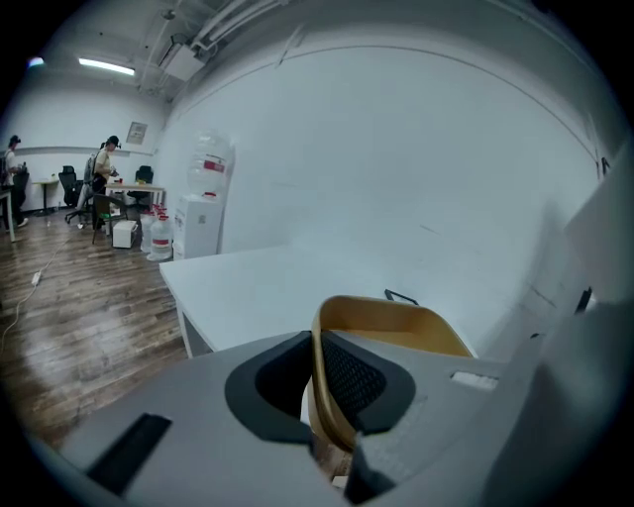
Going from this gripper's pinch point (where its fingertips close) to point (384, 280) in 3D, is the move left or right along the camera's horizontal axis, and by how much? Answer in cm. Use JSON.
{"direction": "right", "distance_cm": 30.4}

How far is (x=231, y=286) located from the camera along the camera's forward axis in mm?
323

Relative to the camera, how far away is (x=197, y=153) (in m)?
0.771

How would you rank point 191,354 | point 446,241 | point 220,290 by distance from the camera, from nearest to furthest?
point 220,290
point 191,354
point 446,241

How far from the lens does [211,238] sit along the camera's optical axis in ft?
3.477

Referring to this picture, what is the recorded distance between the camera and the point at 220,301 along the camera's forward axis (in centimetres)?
26.5

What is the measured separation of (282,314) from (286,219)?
2.047 ft

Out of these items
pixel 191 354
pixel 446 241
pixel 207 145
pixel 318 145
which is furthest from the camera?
pixel 207 145

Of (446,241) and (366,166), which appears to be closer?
(446,241)

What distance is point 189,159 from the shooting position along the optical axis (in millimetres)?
794

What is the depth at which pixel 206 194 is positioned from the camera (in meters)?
0.932

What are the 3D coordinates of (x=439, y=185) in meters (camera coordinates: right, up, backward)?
(0.511, 0.289, -0.488)

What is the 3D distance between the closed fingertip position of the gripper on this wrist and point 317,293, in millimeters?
320

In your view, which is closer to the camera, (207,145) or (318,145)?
(318,145)

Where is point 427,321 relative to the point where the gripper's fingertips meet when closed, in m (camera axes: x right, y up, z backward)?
(0.123, -0.025, -0.034)

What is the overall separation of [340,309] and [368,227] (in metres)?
0.573

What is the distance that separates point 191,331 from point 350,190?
0.802 metres

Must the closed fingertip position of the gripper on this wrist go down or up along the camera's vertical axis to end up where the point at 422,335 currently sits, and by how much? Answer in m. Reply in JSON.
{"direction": "down", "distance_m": 0.043}

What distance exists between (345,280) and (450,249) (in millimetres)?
470

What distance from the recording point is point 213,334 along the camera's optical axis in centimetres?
19.4

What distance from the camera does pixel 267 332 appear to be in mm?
243

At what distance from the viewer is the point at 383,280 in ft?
2.116

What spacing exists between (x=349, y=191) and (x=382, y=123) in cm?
38.2

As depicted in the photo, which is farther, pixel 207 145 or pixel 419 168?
pixel 207 145

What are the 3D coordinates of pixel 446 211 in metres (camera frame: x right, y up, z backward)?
(0.536, 0.180, -0.493)

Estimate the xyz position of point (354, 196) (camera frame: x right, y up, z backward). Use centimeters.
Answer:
(17.3, 26.8, -65.2)

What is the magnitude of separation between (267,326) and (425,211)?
686 mm
